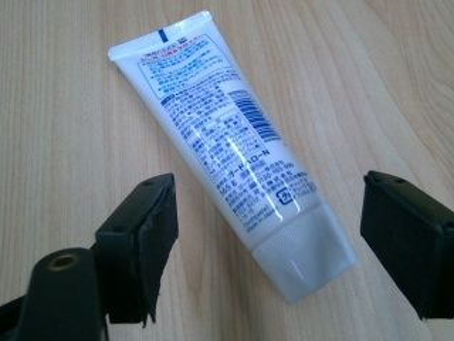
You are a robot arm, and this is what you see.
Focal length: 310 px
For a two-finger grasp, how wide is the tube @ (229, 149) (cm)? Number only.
4

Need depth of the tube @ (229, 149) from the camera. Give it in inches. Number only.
5

